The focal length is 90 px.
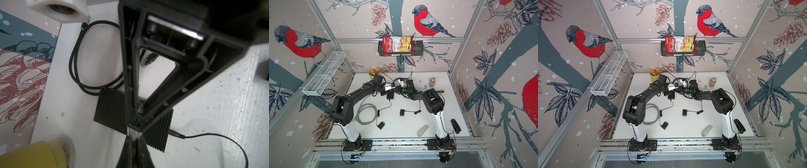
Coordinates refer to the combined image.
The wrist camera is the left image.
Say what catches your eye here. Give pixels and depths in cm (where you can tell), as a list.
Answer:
- black cable [75,58]
- small clear plug [133,133]
- power lead [176,134]: 15.1 cm

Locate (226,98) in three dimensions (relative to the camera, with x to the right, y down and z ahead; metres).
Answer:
(0.151, 0.025, 0.153)

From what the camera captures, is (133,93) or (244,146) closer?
(133,93)

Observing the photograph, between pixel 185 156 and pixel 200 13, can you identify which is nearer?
pixel 200 13

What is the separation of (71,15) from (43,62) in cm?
33.8

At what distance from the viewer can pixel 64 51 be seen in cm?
28.6

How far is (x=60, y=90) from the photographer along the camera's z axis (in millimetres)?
273

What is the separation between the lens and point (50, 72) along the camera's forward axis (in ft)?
0.97

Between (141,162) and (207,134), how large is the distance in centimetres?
15.0

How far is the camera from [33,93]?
0.31 meters

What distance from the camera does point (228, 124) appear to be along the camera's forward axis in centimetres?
14.9

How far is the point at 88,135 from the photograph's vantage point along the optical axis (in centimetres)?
22.6

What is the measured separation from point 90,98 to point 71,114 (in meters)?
0.07

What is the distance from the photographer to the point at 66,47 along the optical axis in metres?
0.29

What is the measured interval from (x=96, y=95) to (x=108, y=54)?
9.8 cm

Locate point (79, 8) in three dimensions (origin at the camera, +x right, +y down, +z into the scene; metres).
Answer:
(-0.041, -0.053, 0.072)

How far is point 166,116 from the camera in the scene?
0.15 meters

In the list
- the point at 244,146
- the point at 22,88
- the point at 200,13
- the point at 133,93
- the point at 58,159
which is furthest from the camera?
the point at 22,88
